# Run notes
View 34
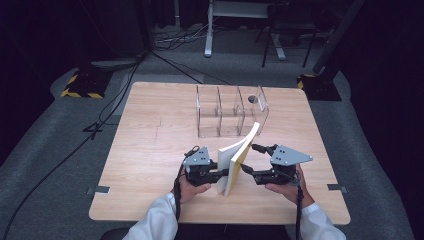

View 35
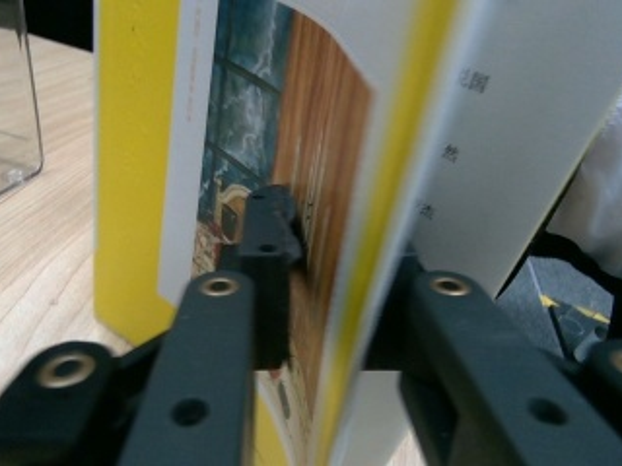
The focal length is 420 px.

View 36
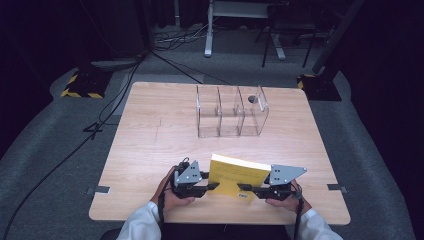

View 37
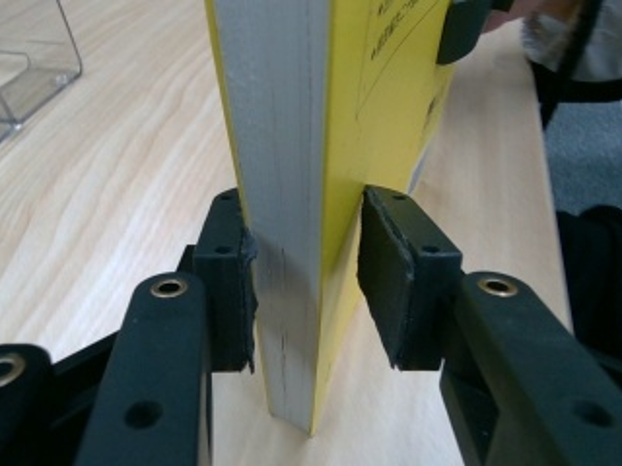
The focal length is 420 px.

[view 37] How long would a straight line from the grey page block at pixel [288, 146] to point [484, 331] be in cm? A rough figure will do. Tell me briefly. That's roughly 4cm.
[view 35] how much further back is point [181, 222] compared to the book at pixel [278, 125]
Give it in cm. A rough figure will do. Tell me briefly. Point [181, 222] is 4cm farther back.
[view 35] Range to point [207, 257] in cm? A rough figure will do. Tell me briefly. That's 15cm.
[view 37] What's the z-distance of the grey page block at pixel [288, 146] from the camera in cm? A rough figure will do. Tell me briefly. Somewhere near 7cm.
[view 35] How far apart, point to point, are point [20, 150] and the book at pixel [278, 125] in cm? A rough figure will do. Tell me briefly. Roughly 24cm.
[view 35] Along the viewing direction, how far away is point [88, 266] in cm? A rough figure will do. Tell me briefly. It's about 22cm away.
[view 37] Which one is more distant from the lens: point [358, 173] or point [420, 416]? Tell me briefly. Point [420, 416] is further away.
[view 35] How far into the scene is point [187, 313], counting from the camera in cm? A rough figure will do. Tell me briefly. About 7cm from the camera.
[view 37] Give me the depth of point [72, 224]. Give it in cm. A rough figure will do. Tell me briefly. About 21cm.
